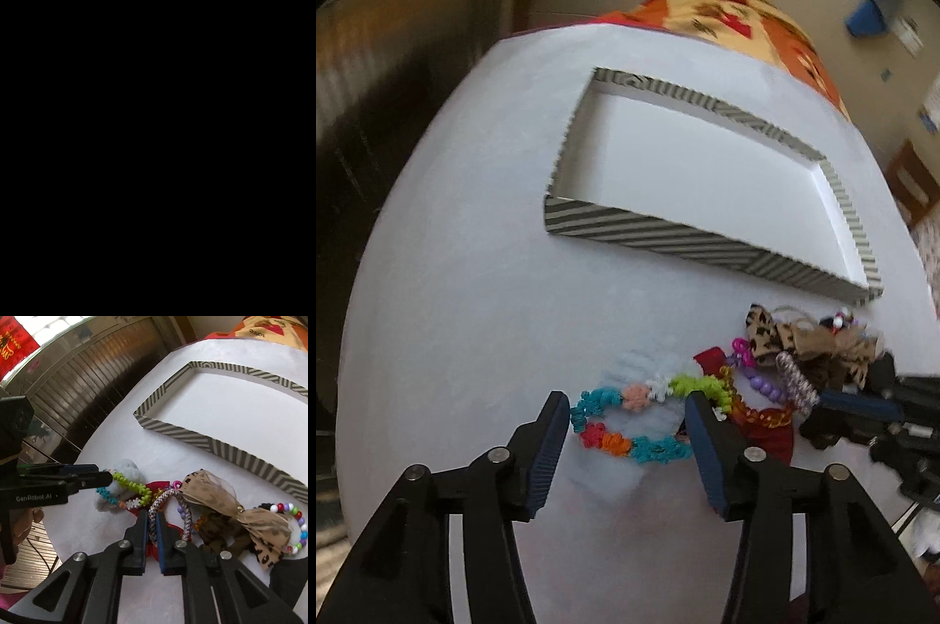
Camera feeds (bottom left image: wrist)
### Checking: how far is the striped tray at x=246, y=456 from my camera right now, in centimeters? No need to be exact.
roughly 13 centimeters

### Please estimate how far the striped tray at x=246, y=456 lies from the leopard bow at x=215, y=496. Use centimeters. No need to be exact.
roughly 6 centimeters

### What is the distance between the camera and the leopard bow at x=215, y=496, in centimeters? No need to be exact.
roughly 13 centimeters

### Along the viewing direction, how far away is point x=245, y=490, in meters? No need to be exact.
roughly 0.15 meters

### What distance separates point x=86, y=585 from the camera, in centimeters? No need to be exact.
roughly 5 centimeters

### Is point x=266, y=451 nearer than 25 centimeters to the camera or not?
yes

